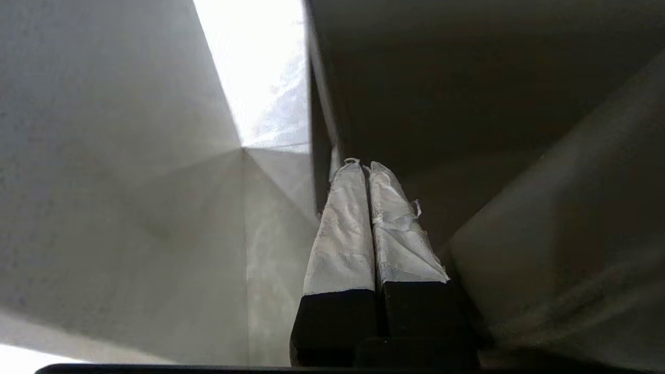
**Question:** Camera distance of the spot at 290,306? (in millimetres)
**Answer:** 733

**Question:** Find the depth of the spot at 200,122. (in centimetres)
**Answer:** 57.3

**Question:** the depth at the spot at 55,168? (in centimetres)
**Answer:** 21.3

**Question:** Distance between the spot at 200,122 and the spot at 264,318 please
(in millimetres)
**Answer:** 418

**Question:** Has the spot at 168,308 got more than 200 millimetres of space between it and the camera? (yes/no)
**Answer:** Yes

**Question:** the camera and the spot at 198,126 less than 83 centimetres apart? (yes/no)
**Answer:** Yes

